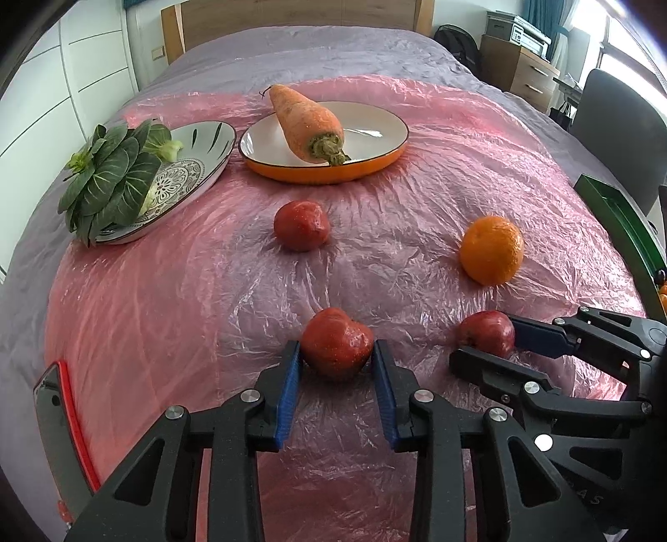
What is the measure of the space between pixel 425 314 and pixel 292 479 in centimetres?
10.6

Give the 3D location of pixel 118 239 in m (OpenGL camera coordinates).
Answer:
(-0.165, 0.032, -0.143)

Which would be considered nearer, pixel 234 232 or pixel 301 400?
pixel 301 400

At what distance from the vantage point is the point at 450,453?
0.051 metres

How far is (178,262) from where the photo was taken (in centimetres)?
13.7

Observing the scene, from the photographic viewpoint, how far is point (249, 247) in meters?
0.149

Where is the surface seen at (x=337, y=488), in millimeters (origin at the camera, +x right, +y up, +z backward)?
(1, -88, -83)

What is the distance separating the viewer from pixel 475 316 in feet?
0.374

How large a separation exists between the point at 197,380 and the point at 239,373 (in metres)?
0.022

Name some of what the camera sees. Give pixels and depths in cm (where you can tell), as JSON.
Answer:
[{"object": "orange-rimmed plate", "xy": [375, 158], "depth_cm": 18.4}, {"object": "patterned plate", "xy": [195, 166], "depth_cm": 23.0}, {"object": "carrot", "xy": [308, 121], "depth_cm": 17.7}, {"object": "red-cased phone", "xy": [58, 421]}, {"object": "orange", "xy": [492, 249], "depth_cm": 12.7}]

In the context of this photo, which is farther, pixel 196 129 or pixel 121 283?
pixel 196 129

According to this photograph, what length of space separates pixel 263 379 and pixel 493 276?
0.136 meters

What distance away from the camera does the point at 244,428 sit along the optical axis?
0.063m

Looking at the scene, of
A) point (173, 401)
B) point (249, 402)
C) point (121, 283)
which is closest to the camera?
point (249, 402)

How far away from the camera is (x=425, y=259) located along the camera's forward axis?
0.150 metres

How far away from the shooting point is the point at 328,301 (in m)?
0.135

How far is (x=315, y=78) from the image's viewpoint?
374 mm

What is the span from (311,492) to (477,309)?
0.129 m
